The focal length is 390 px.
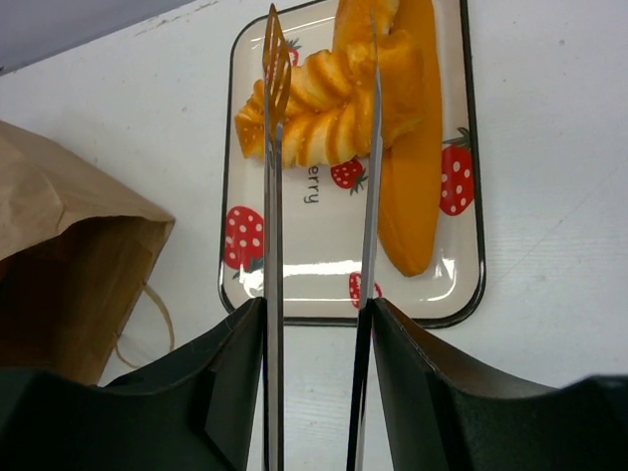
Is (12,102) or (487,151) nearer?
(487,151)

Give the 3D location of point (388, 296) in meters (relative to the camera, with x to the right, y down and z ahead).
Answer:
(0.069, 0.056, 0.361)

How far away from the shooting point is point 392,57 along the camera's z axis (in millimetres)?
272

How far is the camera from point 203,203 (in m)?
0.470

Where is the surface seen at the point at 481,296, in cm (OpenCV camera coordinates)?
(13.9, 5.0, 32.0)

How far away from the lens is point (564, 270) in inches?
12.22

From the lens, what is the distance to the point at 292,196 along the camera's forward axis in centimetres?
42.1

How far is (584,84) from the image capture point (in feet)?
1.075

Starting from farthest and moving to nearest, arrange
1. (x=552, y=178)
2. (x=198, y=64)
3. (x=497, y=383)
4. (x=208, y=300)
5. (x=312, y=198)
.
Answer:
(x=198, y=64) → (x=208, y=300) → (x=312, y=198) → (x=552, y=178) → (x=497, y=383)

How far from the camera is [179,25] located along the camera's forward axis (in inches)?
21.15

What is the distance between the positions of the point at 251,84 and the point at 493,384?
46.2 cm

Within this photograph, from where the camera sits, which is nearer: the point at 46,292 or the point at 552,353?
the point at 552,353

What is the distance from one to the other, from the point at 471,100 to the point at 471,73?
0.027 m

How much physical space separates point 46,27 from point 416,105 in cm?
63.0

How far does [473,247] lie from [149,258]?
374mm

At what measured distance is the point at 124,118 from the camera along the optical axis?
55.1 centimetres

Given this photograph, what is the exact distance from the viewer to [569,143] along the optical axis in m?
0.325

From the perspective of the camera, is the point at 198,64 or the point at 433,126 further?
the point at 198,64

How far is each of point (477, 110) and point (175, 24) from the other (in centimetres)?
42.4

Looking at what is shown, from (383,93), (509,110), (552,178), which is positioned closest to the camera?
(383,93)

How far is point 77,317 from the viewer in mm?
516

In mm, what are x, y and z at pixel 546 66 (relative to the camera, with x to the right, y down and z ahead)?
(206, -150, 342)

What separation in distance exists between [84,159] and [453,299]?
0.535 m
